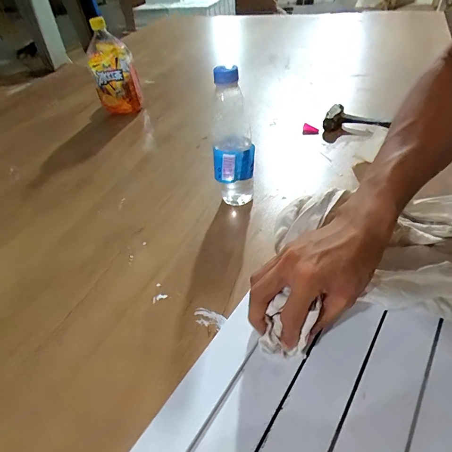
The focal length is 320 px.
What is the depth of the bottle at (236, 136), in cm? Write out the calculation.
Edge pixels: (234, 65), (233, 206)
True size ≈ 20.3 cm
Size in the image = √((234 − 233)² + (206 − 65)²) = 141 px
Distance from the camera = focal length × true size ÷ size in the image = 320 × 20.3 ÷ 141 = 46.1 cm
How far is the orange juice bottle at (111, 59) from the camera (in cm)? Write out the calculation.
Edge pixels: (98, 16), (124, 114)
True size ≈ 24.0 cm
Size in the image = √((124 − 98)² + (114 − 16)²) = 101 px
Distance from the camera = focal length × true size ÷ size in the image = 320 × 24.0 ÷ 101 = 76.0 cm
